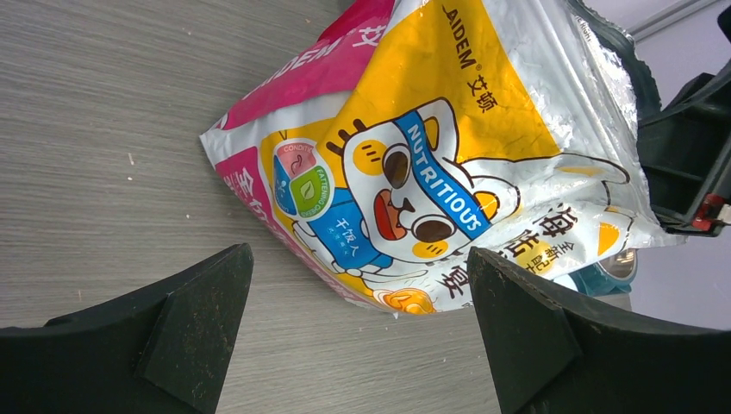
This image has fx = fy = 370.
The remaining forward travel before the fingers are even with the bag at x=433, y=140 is 0.070 m.
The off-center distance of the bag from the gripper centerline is 0.039 m right.
